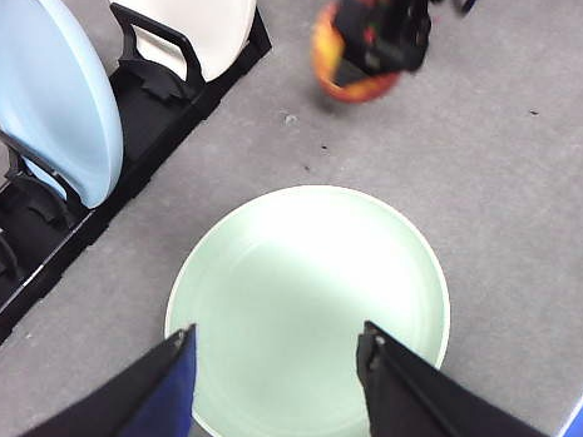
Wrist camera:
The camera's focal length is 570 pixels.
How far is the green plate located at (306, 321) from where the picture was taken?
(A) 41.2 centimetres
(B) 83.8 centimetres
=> A
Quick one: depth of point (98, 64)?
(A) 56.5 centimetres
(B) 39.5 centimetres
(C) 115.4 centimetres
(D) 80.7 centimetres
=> B
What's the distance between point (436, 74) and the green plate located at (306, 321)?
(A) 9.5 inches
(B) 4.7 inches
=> A
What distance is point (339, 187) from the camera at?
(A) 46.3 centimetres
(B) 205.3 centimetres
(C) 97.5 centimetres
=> A
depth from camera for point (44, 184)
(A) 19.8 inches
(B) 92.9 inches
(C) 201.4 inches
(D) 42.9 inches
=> A
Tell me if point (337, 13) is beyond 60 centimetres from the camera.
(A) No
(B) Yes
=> A
